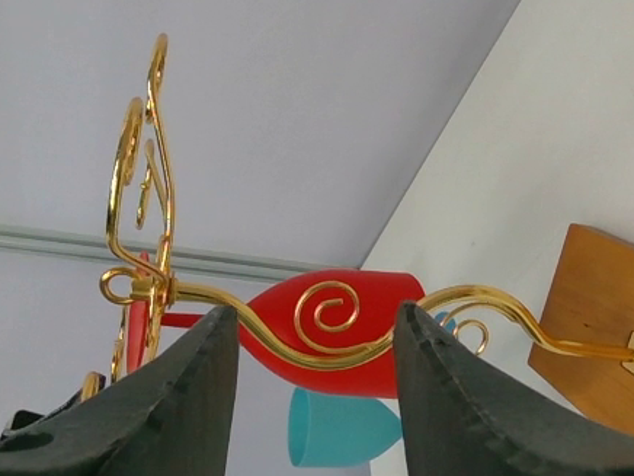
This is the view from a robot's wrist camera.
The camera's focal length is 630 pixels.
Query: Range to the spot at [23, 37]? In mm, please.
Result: The spot at [23, 37] sits about 680 mm away.
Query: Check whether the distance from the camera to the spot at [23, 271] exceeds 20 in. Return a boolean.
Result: True
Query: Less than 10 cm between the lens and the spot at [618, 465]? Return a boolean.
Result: True
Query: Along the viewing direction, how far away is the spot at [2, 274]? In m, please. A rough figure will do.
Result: 0.91 m from the camera.
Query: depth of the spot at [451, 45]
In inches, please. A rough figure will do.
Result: 28 in.
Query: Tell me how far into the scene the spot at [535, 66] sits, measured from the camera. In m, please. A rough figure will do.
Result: It's about 0.59 m away.
